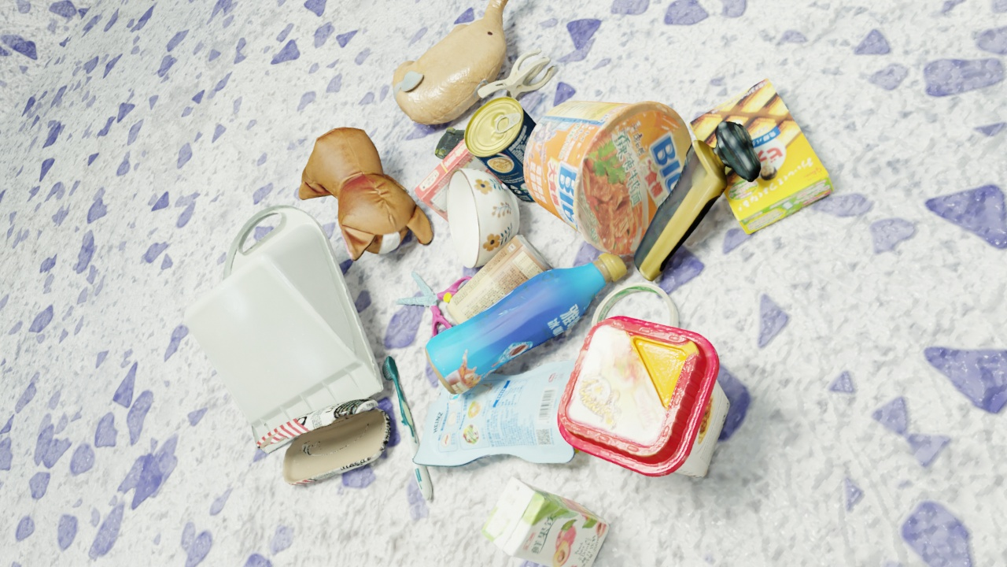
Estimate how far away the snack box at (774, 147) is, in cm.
70.0
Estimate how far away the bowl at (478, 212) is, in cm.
82.8
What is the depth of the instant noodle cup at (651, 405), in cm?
59.8
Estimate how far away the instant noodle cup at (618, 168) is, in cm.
73.1
